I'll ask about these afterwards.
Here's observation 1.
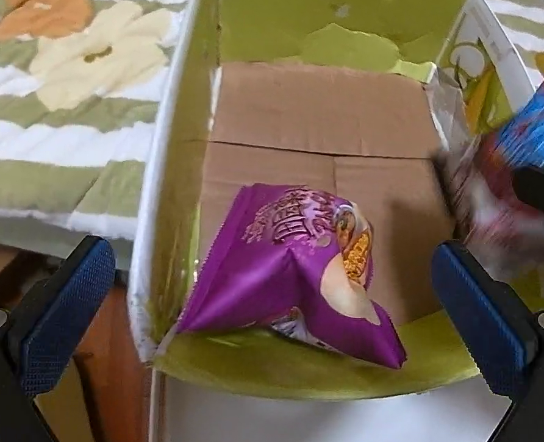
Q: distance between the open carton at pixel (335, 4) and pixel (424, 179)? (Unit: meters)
About 0.180 metres.
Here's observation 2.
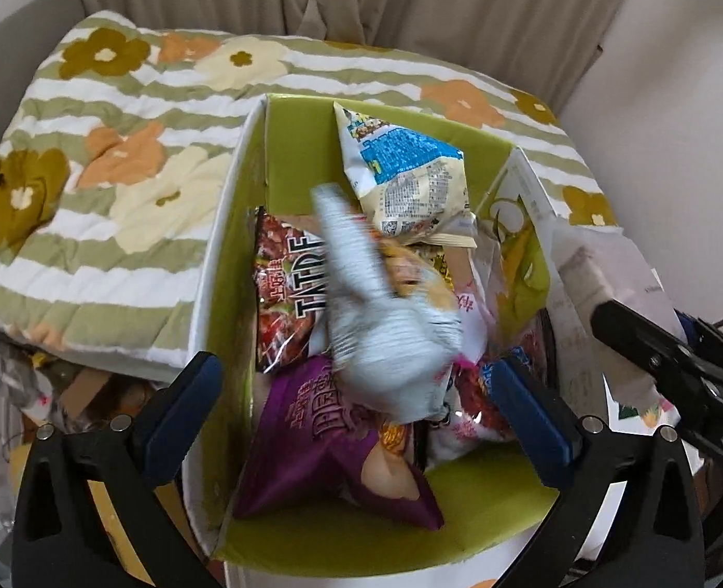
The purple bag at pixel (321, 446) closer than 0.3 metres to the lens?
yes
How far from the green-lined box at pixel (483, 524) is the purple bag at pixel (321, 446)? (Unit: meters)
~0.108 metres
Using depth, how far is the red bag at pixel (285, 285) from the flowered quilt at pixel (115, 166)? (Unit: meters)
Just about 0.607 metres.
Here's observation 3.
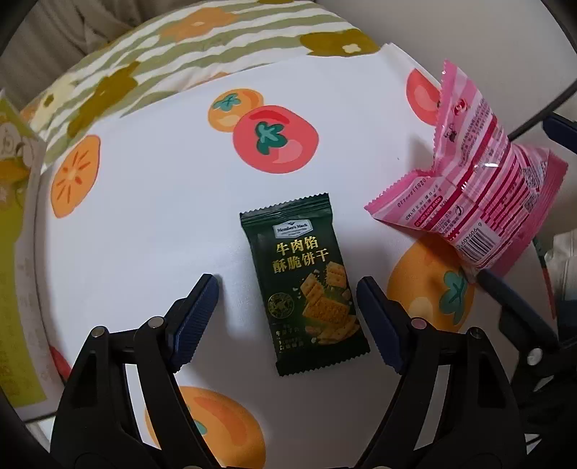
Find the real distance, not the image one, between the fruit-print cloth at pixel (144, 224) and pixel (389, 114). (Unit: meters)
Around 0.206 metres.
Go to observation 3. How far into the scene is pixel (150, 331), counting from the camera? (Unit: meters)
Its depth is about 0.065 metres.
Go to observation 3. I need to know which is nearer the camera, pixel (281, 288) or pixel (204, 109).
Pixel (281, 288) is nearer the lens.
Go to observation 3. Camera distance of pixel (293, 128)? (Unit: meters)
About 0.151 metres from the camera.
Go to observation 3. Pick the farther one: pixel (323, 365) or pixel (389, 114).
That would be pixel (389, 114).
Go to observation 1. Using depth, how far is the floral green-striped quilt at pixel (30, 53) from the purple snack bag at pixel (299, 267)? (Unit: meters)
Around 0.622 metres, point to point.
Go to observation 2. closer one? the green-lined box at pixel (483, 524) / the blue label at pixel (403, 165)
Closer: the green-lined box
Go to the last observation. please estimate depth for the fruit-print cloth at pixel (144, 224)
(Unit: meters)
Looks like 0.125 metres.
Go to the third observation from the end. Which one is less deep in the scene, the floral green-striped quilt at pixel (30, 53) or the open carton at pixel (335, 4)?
The open carton is nearer.
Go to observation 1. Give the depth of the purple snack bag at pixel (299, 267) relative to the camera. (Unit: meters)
Close to 0.177 metres.
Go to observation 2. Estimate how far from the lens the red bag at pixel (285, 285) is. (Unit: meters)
Maybe 0.192 metres.
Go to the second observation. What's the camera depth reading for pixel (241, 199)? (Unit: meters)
Somewhere near 0.188 metres.
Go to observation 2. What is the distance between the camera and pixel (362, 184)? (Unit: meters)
It's about 0.213 metres away.
